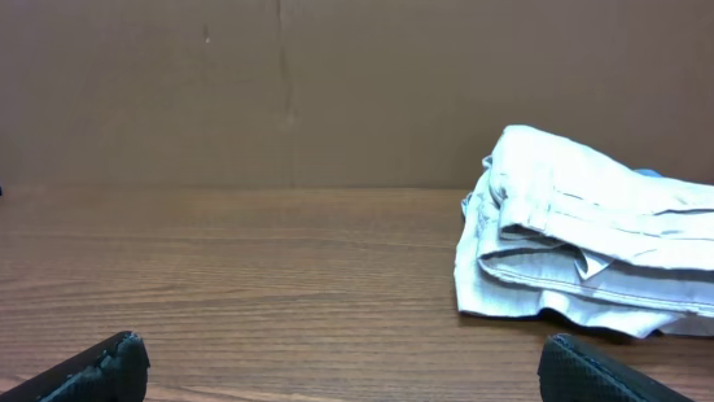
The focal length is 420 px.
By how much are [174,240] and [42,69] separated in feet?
1.083

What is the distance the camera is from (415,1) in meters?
0.515

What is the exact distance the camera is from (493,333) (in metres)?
0.358

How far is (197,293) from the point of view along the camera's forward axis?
0.410 metres

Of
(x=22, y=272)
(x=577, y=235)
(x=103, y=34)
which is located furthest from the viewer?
(x=103, y=34)

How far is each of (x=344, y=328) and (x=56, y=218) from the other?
45.6 centimetres

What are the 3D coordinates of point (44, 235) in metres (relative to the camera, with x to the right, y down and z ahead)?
(-0.400, 0.044, 0.520)

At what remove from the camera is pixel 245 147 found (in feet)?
2.027

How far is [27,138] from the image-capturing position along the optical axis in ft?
2.063

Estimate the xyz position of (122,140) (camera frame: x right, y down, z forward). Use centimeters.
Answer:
(-35.6, -9.2, 62.3)

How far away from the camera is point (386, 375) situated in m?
0.320

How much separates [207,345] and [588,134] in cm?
55.1

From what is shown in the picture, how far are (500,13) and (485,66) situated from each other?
0.064 meters

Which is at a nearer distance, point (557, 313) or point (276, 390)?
point (276, 390)

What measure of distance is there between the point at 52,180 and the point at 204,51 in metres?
0.355

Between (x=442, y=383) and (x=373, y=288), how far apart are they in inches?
4.86

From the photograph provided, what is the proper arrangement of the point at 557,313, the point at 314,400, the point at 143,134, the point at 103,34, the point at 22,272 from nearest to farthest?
the point at 314,400 < the point at 557,313 < the point at 22,272 < the point at 103,34 < the point at 143,134

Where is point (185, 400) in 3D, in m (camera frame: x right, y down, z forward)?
(-0.124, 0.145, 0.299)

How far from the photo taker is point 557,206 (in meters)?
0.354

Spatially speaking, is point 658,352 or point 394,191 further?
point 394,191

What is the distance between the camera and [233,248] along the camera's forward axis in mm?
488

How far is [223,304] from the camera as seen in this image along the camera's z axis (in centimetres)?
39.6

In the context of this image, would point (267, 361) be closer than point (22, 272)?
Yes
